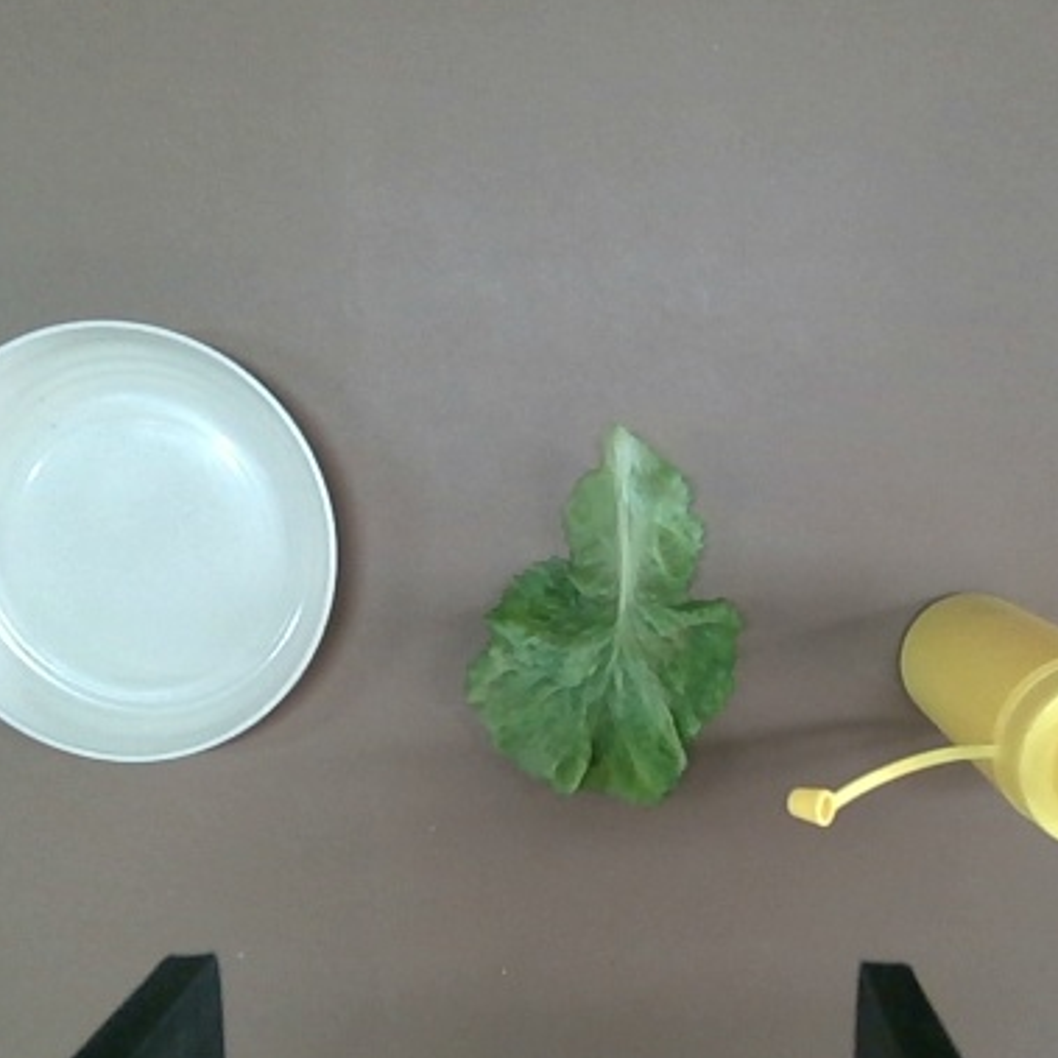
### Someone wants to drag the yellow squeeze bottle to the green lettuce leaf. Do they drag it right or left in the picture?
left

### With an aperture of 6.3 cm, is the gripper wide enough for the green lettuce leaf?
no

